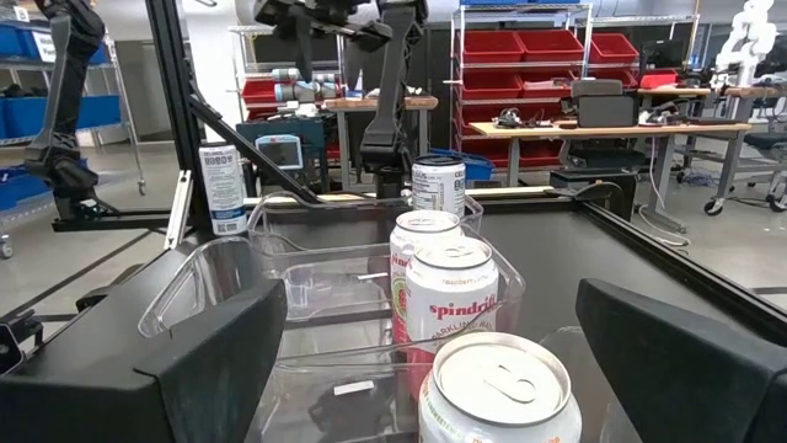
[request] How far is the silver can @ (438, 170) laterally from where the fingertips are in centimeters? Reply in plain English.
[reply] 3.4 centimetres right, more or less.
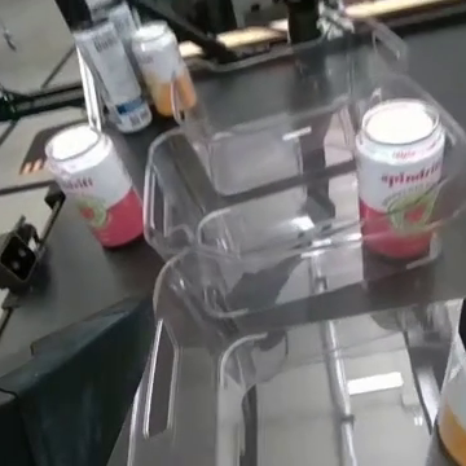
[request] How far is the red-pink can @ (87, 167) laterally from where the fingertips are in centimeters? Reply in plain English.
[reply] 17.9 centimetres left, more or less.
